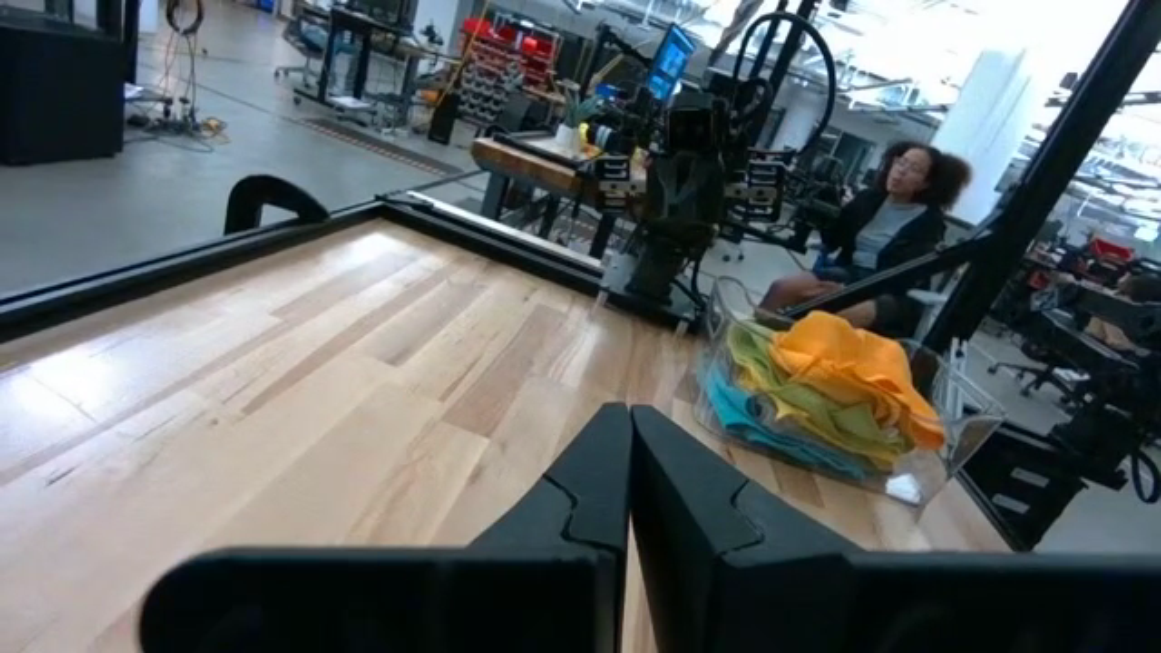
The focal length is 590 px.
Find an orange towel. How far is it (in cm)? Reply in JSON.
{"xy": [837, 360], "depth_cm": 51.9}
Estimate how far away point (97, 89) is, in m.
2.742
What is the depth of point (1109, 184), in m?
3.834
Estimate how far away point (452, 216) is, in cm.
81.4
